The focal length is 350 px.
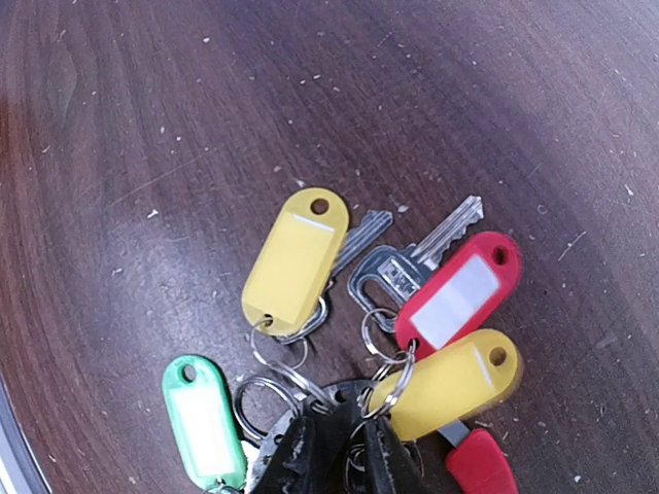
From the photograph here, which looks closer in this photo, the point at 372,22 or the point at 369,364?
the point at 369,364

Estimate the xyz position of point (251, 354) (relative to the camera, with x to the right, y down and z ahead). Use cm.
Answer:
(-2.6, 3.5, 10.4)

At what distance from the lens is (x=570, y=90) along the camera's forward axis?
12.0cm

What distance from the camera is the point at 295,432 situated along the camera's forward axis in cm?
8.1

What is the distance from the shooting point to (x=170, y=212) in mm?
115

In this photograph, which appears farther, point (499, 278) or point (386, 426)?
point (499, 278)

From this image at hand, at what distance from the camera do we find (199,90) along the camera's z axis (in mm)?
126

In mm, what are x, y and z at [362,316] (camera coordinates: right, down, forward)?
(9, 22, 106)

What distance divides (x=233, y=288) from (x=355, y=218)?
0.149ft

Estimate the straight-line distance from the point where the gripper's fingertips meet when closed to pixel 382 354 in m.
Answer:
0.027

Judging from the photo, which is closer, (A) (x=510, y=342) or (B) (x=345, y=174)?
(A) (x=510, y=342)

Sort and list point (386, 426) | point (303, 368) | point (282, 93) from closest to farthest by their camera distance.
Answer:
point (386, 426) → point (303, 368) → point (282, 93)

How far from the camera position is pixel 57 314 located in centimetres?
10.9

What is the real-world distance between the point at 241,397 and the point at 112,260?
6.9 cm

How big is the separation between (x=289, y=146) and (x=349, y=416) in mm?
90

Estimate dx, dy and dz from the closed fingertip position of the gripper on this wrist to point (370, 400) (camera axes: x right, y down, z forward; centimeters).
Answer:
(0.9, -0.8, 0.5)

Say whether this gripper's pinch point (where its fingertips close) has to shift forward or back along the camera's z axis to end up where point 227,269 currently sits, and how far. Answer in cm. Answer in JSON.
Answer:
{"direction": "forward", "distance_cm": 1.8}

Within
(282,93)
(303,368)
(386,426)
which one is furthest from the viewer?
(282,93)

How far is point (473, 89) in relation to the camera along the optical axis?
12.1 centimetres

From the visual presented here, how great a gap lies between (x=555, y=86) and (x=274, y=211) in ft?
0.426

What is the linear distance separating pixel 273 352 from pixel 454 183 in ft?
0.266

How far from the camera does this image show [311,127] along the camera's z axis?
0.392ft

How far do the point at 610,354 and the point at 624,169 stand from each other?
7.8cm

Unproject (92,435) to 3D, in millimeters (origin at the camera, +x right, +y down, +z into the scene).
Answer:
(-94, 74, 99)

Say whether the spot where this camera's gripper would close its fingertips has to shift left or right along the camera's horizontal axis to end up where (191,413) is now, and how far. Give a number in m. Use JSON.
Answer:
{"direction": "left", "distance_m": 0.048}

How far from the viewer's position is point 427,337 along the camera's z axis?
101mm

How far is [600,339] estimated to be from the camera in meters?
0.099
